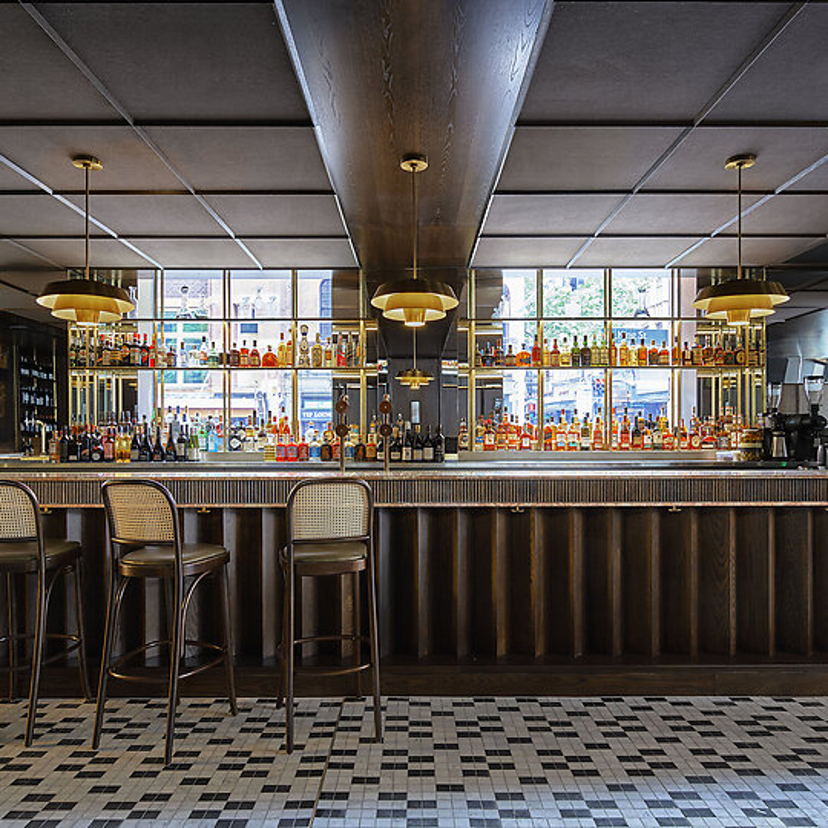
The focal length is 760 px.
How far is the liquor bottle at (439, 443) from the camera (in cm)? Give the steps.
Endpoints: (438, 424), (439, 463)
Real span: about 34.2 cm
Span in the image = sqrt((439 - 438)^2 + (463 - 424)^2) = 39 px
Depth = focal length * real span / span in the image = 760 * 34.2 / 39 = 666.5 cm
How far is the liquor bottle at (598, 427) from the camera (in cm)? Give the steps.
Endpoints: (599, 409), (598, 450)
Real span: about 39.4 cm
Span in the image = sqrt((599 - 598)^2 + (450 - 409)^2) = 41 px
Depth = focal length * real span / span in the image = 760 * 39.4 / 41 = 730.3 cm
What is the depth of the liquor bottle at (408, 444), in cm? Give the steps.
Endpoints: (406, 421), (407, 461)
Real span: about 36.3 cm
Span in the image = sqrt((407 - 406)^2 + (461 - 421)^2) = 40 px
Depth = focal length * real span / span in the image = 760 * 36.3 / 40 = 689.7 cm
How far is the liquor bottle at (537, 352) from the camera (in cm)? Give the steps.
Endpoints: (537, 335), (536, 366)
Real span: about 28.7 cm
Span in the image = sqrt((537 - 536)^2 + (366 - 335)^2) = 31 px
Depth = focal length * real span / span in the image = 760 * 28.7 / 31 = 703.6 cm
